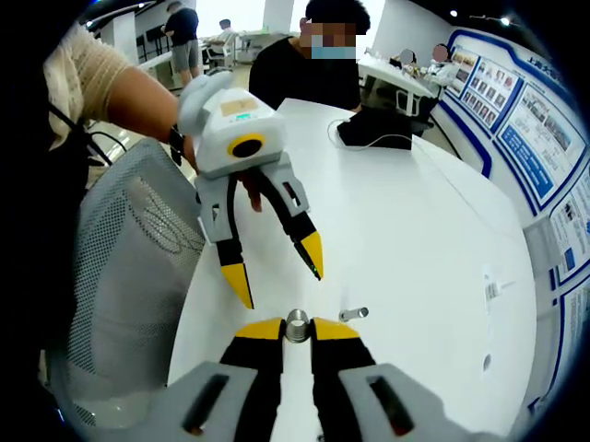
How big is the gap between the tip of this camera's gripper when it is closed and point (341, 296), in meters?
0.137

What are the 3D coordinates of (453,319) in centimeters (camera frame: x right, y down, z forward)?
(27.9, 16.6, 23.8)

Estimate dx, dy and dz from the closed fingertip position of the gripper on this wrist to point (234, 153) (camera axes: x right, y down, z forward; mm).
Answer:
(-50, -116, 3)

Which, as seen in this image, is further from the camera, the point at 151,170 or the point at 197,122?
the point at 151,170

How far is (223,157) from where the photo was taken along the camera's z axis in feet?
0.426

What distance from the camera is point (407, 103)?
1440mm

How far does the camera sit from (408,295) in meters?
0.256

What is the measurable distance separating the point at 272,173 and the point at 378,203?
0.236 meters

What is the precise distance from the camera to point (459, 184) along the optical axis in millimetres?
439

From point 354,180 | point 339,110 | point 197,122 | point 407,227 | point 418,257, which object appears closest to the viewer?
point 197,122

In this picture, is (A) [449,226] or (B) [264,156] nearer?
(B) [264,156]

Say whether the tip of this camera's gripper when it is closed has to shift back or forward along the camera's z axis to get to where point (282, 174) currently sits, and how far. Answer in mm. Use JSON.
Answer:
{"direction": "forward", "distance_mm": 58}

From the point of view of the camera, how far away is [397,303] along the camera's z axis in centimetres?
24.8

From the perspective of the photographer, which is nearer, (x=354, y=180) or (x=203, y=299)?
(x=203, y=299)

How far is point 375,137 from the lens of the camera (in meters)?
0.415

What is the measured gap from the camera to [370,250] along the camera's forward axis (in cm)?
28.7

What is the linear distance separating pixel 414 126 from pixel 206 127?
48.8 cm

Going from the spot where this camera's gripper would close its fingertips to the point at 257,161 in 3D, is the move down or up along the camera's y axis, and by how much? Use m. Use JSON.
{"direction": "up", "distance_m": 0.120}

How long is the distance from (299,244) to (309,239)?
0.011 m

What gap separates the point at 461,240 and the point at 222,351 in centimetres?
49.9

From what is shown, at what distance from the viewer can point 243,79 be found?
7.853ft

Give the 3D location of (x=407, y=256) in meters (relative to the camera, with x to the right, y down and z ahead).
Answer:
(0.183, 0.049, 0.290)

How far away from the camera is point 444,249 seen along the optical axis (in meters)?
0.309

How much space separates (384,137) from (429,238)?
27.7 centimetres

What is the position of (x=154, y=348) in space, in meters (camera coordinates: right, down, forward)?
(-0.208, 0.175, 0.180)

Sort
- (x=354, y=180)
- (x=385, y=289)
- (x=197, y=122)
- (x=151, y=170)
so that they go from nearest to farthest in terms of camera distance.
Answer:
1. (x=197, y=122)
2. (x=151, y=170)
3. (x=385, y=289)
4. (x=354, y=180)

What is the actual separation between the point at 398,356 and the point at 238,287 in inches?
9.53
